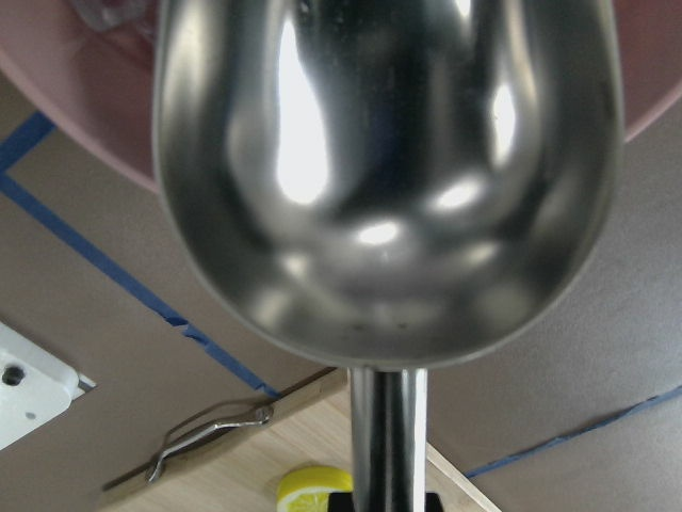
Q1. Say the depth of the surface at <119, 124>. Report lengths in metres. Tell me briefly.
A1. About 0.139 metres.

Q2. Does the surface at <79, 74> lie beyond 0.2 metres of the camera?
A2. No

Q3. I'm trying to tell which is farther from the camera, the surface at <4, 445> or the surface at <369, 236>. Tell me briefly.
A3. Probably the surface at <4, 445>.

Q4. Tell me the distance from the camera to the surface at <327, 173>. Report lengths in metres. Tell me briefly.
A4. Depth: 0.115 metres.

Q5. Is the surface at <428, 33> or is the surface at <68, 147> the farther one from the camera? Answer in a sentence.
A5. The surface at <68, 147>, it's more distant.

